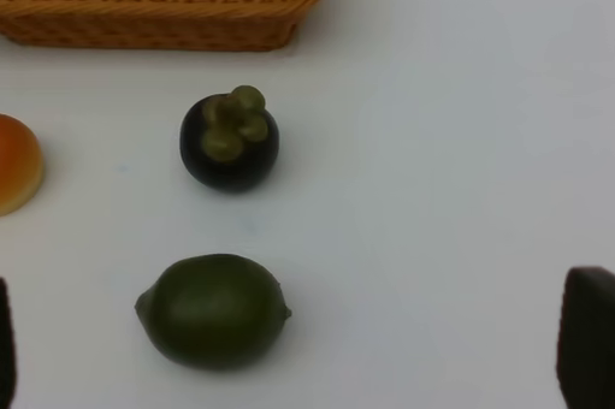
[request] Left or right: where is the green fruit at (214, 312) relative to the jaws? Tell me briefly.
[reply] Left.
[request] Up or down from the gripper's aim in the wrist cam: how far to the green fruit at (214, 312) in cm? Answer in a sentence.
[reply] Moving 15.2 centimeters down aligns it.
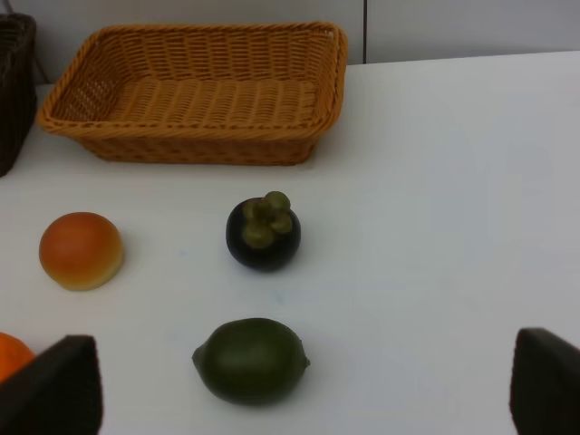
[request] Left or right: where is the orange at (16, 355) relative to the jaws? Tell me briefly.
[reply] Left.
[request] Up or down from the gripper's aim in the wrist cam: how far to the green fruit at (252, 362) in cm? Answer in a sentence.
[reply] Moving 15.2 centimeters down aligns it.
